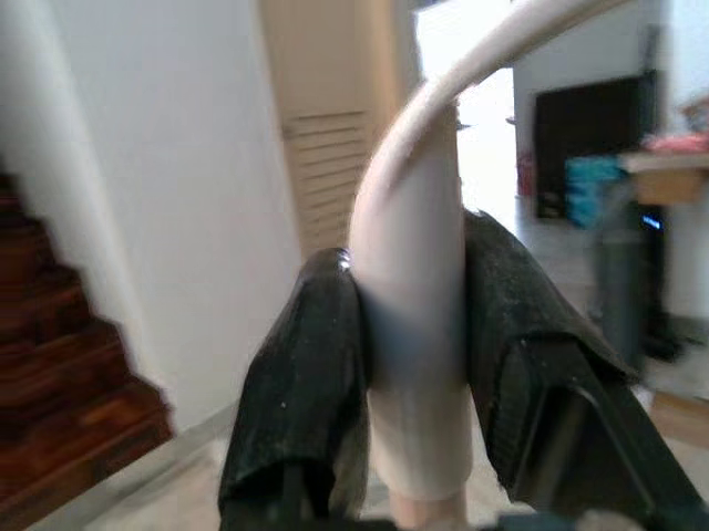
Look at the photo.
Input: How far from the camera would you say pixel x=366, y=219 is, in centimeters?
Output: 7.2
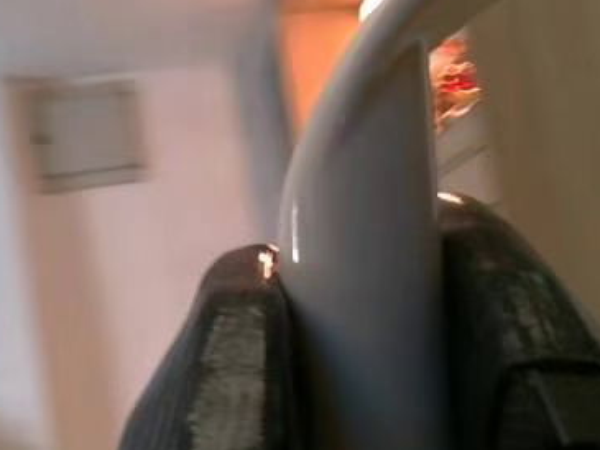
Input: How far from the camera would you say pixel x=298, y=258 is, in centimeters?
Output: 7.5
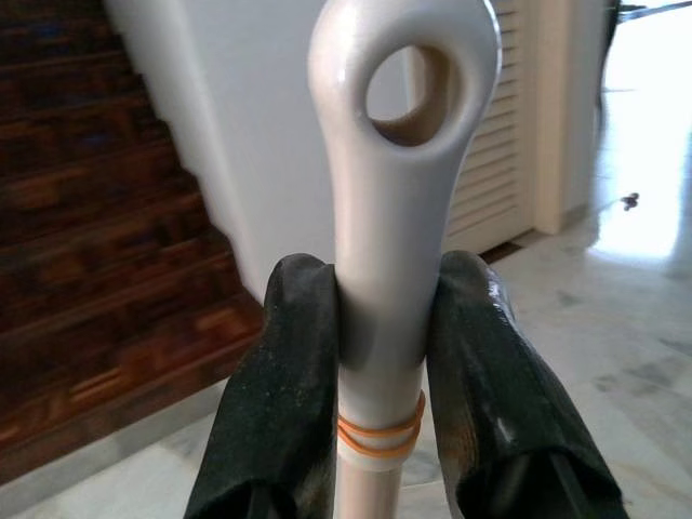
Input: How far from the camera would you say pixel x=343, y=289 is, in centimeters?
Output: 8.4
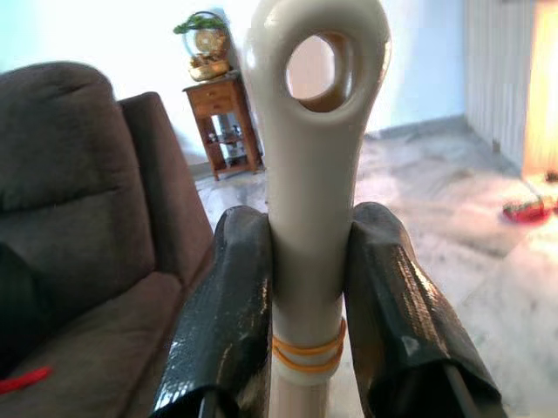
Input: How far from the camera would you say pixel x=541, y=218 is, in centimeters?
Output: 124.0
